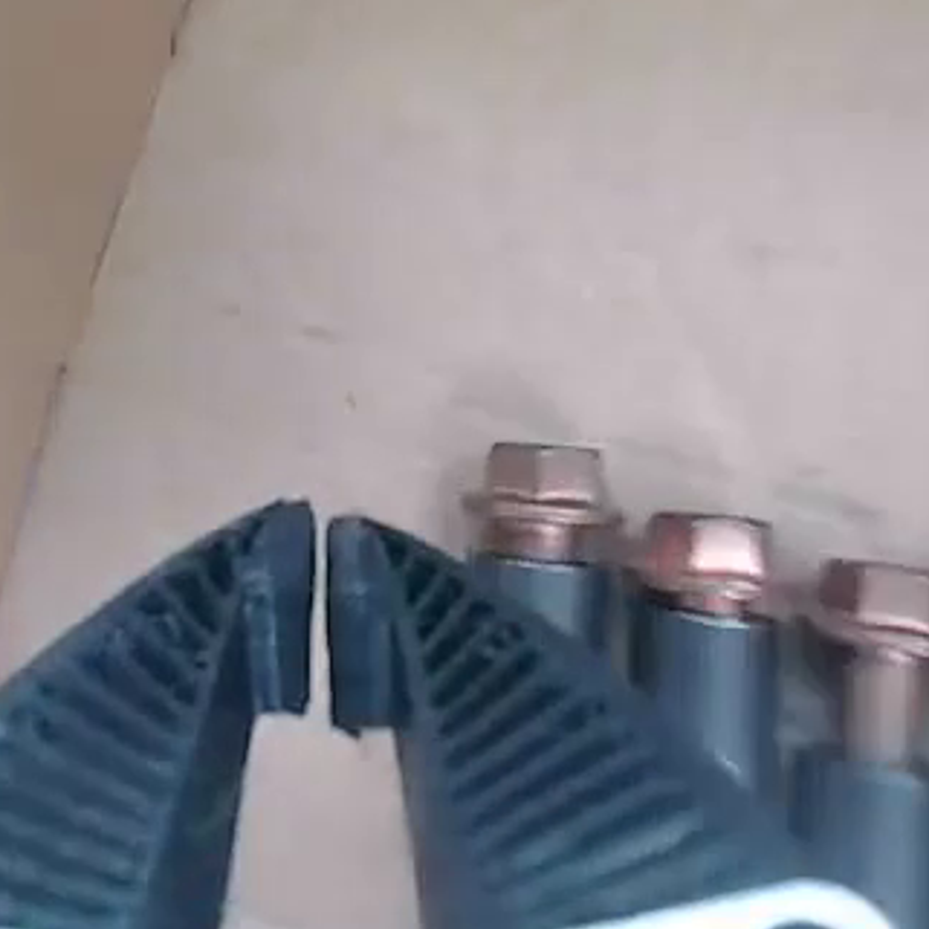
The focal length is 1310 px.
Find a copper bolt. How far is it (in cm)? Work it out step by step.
Pixel: (545, 507)
Opposite edges: (467, 503), (612, 503)
Apparent span = 612 - 467 = 145 px
Actual span ≈ 2.1 cm
Depth = focal length × actual span / apparent span = 1310 × 2.1 / 145 = 19.0 cm
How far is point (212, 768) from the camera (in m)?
0.10
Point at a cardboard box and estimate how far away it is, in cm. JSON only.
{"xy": [397, 36], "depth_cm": 20.6}
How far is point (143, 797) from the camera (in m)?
0.09
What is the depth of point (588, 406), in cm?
19.1
